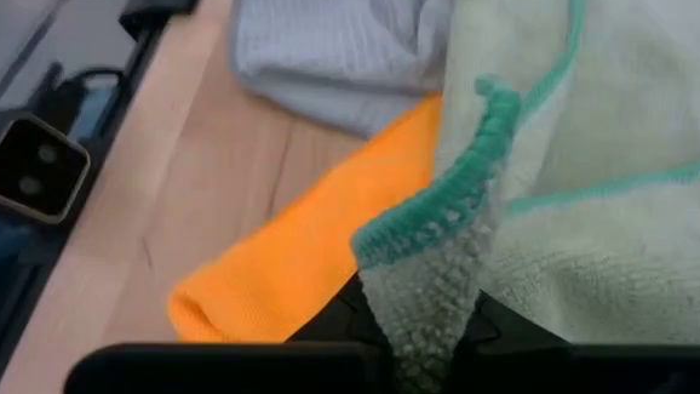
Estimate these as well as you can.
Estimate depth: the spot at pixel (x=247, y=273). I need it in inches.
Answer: 6.5 in
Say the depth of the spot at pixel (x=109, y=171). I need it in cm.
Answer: 23.0 cm
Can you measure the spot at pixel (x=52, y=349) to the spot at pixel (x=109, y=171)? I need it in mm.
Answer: 97 mm
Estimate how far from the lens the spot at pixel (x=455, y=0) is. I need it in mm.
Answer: 192 mm
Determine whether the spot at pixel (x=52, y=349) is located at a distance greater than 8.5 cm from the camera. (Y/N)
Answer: Y
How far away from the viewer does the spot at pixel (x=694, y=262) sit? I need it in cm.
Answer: 12.8 cm
